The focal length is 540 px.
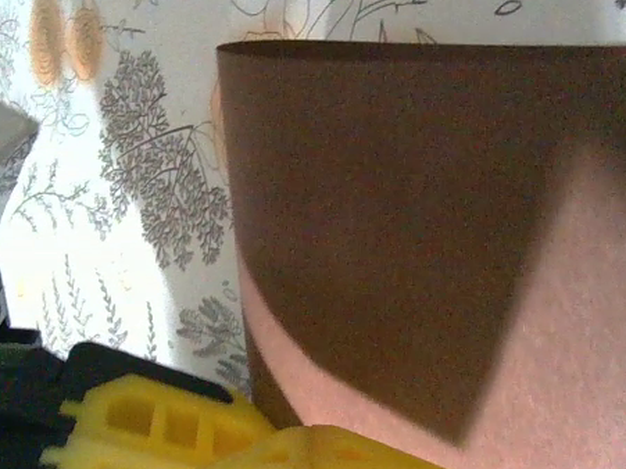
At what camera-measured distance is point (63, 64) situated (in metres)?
0.220

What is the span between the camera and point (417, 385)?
4.26 inches

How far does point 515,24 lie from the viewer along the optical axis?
9.0cm

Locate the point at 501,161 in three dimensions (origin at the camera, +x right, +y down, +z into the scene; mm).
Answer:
(31, -12, 90)

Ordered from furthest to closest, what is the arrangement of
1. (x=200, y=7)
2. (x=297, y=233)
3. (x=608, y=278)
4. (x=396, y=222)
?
1. (x=200, y=7)
2. (x=297, y=233)
3. (x=396, y=222)
4. (x=608, y=278)

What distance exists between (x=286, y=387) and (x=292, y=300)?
2.3 cm

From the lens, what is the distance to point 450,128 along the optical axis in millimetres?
96

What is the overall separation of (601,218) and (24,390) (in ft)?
0.358

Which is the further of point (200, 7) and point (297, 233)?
point (200, 7)

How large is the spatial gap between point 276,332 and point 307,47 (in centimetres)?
6.9

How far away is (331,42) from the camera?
11.8 centimetres

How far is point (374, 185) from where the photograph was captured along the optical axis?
0.365ft

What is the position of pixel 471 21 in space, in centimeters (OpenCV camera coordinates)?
(2.7, -3.7, 9.5)

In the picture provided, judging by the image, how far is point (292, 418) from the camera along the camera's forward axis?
13.5 centimetres

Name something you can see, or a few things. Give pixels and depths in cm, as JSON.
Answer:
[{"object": "paper", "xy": [468, 221], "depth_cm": 9.6}]

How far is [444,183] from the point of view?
9.8 centimetres

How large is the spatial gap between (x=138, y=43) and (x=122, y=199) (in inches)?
2.08

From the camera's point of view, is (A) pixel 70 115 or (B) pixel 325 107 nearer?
(B) pixel 325 107
